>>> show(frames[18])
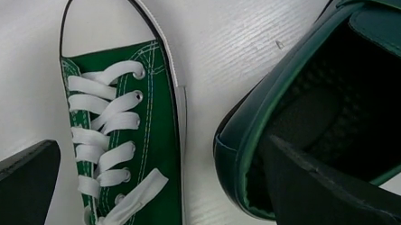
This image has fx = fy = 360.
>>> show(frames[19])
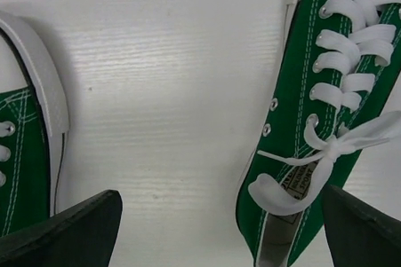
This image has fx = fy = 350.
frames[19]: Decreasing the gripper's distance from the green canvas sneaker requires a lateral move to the right.
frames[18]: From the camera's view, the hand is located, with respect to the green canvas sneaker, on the right.
